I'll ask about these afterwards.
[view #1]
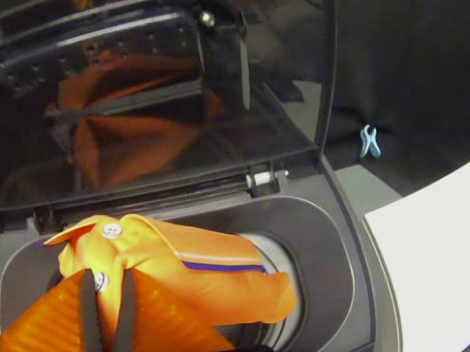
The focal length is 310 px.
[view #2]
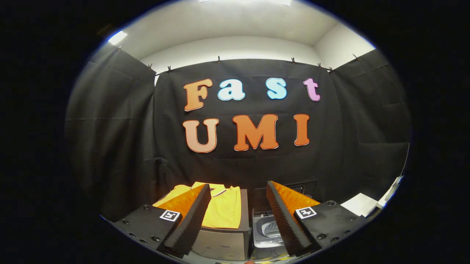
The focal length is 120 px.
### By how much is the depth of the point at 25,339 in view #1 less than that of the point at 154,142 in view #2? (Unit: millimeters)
804

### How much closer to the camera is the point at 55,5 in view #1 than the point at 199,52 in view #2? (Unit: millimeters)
833

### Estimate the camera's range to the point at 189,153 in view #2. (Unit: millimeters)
969

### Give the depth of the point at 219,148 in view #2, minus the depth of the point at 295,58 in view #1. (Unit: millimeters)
704

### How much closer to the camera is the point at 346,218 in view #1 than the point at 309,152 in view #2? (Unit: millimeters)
625

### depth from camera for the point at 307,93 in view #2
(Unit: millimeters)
954

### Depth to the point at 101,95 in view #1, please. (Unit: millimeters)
213

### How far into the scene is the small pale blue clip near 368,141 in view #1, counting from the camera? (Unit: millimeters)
1214

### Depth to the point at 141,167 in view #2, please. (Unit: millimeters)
672

